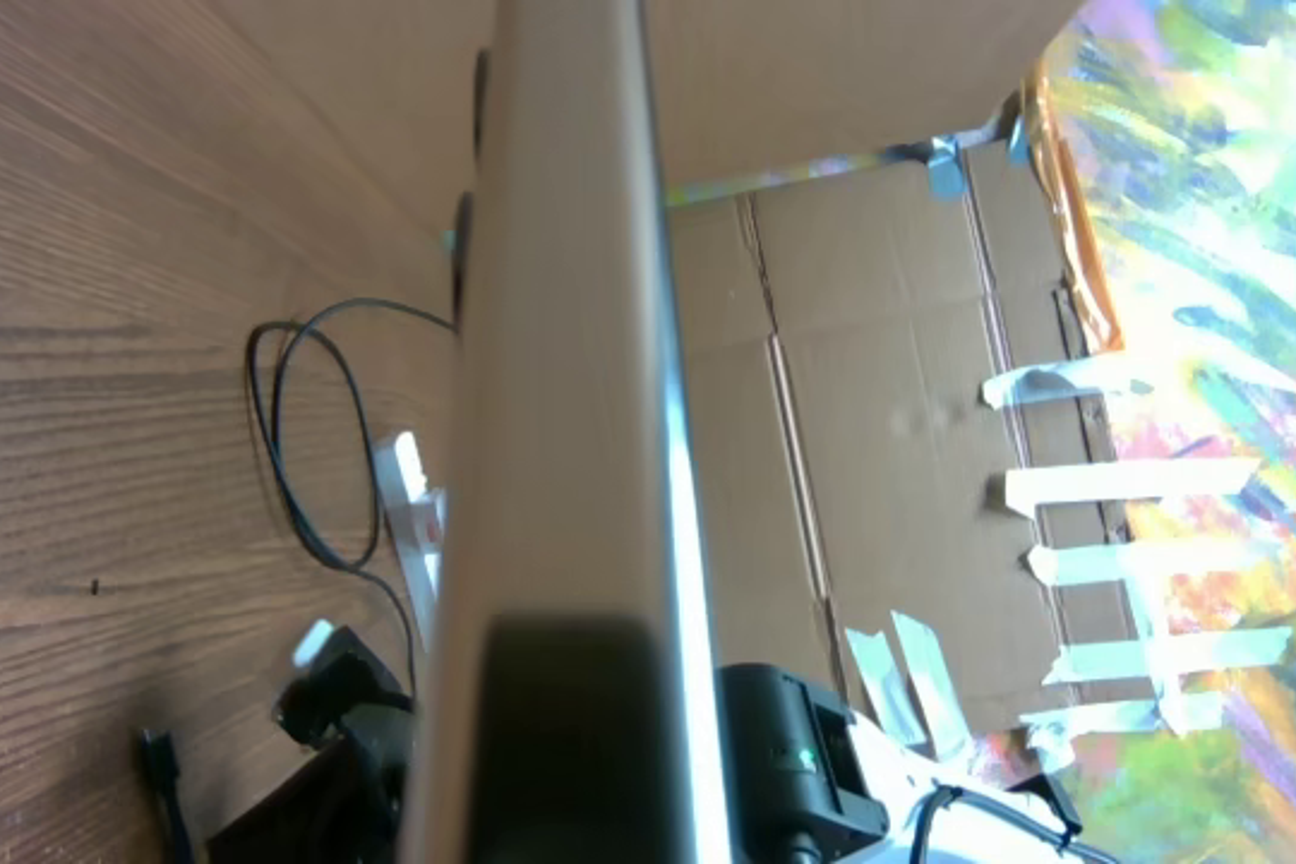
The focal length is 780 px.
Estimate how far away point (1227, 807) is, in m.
1.070
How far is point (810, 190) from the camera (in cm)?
112.0
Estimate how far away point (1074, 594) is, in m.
1.087
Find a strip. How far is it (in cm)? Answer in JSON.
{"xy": [1136, 478], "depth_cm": 108.1}
